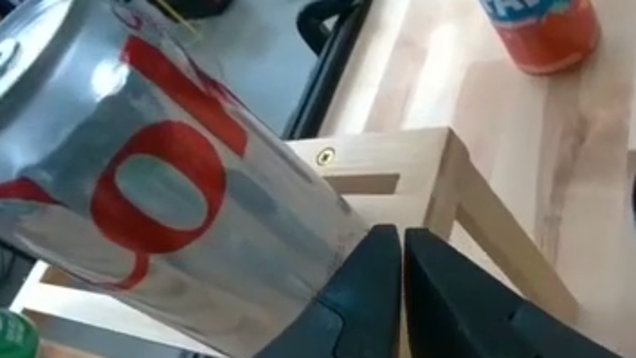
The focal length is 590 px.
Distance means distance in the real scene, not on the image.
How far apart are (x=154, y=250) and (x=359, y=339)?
90mm

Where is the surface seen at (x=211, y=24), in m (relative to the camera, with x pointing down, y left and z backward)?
(-0.796, 0.542, -2.985)

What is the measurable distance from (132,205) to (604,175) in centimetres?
30.6

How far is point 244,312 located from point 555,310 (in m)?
0.187

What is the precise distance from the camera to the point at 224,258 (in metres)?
0.155

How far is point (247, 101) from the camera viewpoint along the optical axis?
2.360 metres

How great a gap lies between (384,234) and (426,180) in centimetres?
10.8

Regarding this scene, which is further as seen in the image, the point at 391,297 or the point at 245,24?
the point at 245,24

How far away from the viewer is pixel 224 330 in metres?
0.175

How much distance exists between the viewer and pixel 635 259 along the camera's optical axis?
312 mm

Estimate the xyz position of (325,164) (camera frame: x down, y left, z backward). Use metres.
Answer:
(-0.006, -0.003, -0.244)

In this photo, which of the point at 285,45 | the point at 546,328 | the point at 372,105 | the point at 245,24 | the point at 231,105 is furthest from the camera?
the point at 245,24

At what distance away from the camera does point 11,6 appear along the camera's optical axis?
3066mm

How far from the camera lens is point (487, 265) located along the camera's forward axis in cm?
36.4

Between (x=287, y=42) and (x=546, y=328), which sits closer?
(x=546, y=328)

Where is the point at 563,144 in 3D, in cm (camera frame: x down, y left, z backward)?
(-2.3, -16.3, -37.8)

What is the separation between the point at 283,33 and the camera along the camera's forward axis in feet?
8.210

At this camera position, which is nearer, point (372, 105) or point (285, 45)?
point (372, 105)

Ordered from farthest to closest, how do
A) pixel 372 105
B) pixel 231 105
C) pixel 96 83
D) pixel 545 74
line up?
1. pixel 372 105
2. pixel 545 74
3. pixel 231 105
4. pixel 96 83

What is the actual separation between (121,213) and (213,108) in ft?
0.111

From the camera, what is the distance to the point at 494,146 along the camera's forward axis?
412mm

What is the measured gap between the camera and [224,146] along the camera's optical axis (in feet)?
0.487

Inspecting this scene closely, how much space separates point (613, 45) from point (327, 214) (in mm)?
312
